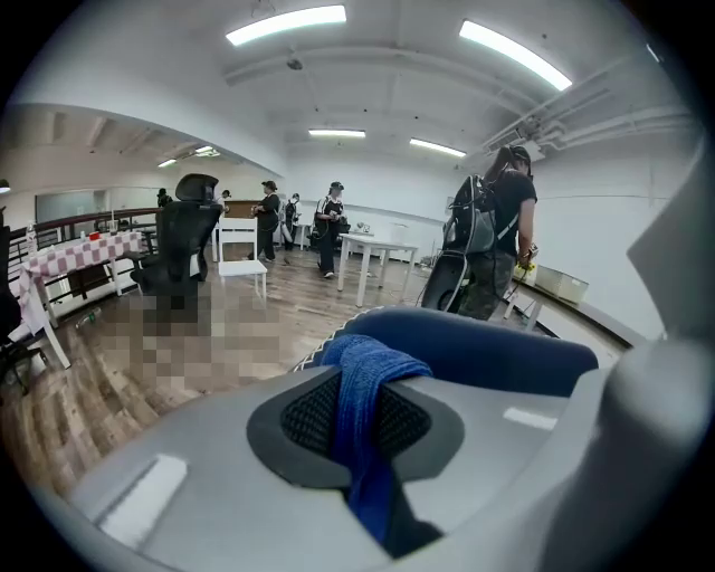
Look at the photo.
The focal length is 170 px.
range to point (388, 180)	4.4 m
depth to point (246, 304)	1.6 m
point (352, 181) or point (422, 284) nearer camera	point (422, 284)
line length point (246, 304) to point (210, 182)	1.2 m
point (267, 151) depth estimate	3.2 m
